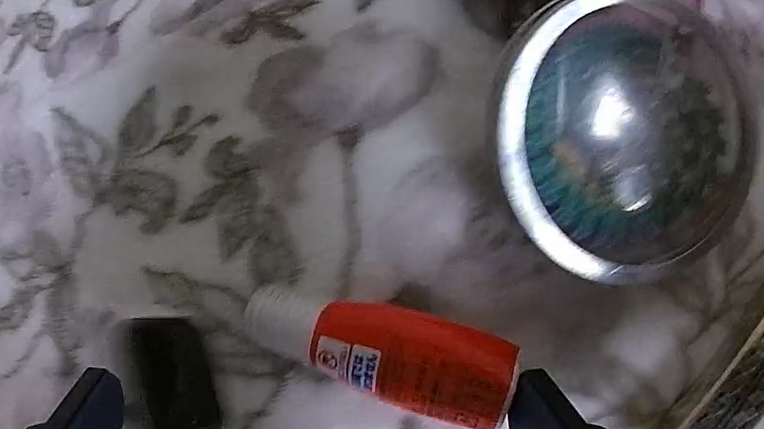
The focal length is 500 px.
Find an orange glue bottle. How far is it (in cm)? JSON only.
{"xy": [428, 365], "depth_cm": 10.9}
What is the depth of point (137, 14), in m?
0.209
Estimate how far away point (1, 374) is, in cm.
18.6
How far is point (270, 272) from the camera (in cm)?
15.5
